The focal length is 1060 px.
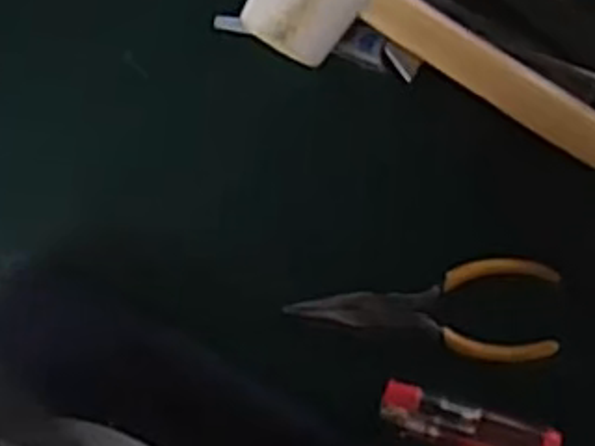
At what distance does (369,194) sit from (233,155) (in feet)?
0.212

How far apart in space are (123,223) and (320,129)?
0.319 ft

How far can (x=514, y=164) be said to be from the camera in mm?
483

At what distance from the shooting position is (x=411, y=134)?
0.489 meters

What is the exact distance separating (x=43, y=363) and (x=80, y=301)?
0.029 m

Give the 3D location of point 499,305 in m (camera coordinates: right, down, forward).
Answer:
(0.093, 0.039, 0.486)

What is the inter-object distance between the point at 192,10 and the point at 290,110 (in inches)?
2.57

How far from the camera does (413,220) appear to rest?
0.489 metres

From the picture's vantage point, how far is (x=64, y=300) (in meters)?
0.487

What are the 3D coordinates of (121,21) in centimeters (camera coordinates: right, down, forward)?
(-8.0, -9.4, 50.9)

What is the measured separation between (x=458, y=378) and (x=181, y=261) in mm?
136

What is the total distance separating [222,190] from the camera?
50.0cm

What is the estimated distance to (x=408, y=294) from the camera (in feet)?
1.599

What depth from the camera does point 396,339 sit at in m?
0.488

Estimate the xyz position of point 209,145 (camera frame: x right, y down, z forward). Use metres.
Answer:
(-0.039, -0.036, 0.502)

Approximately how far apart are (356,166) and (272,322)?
0.080m

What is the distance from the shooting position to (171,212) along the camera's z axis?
50.1 centimetres

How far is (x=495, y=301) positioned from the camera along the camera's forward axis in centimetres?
48.6
